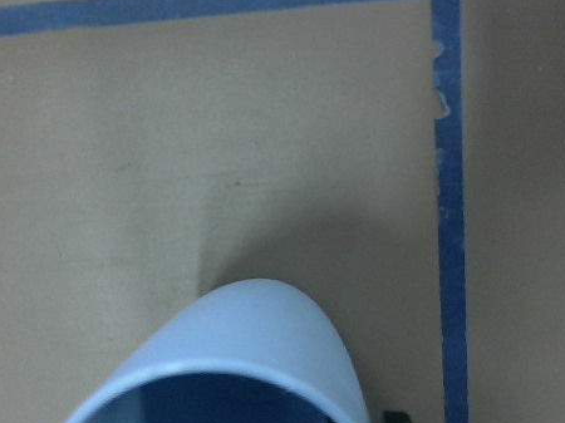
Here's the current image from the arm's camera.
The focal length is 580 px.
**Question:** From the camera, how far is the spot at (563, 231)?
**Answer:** 21.2 cm

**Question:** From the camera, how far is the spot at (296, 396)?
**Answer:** 23.6 cm

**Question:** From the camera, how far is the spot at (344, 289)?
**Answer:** 22.6 cm

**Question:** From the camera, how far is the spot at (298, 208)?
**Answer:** 22.1 cm

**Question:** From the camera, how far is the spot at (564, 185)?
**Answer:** 20.9 cm

